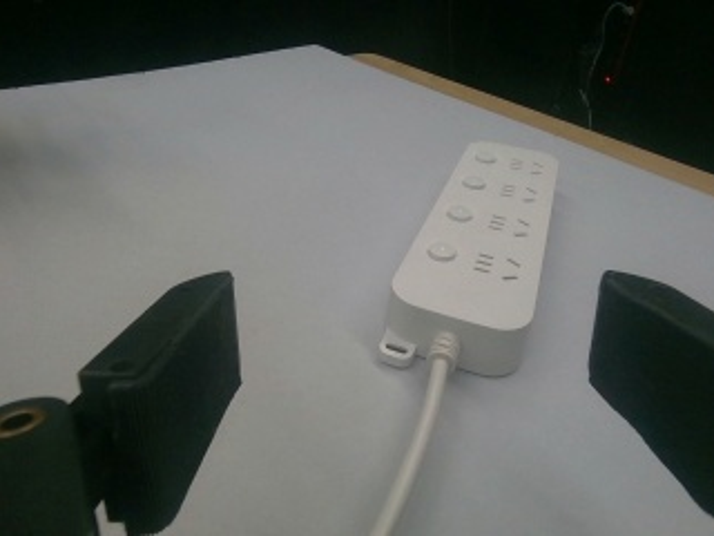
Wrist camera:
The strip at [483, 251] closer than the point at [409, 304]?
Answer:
No
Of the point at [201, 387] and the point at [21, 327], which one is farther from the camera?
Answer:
The point at [21, 327]
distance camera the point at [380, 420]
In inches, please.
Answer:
8.1 inches
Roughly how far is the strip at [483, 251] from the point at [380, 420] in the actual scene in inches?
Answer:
4.1 inches
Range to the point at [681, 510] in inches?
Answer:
7.2 inches
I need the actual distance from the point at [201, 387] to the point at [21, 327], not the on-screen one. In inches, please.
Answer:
8.4 inches
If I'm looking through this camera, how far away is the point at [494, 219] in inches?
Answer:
11.0 inches
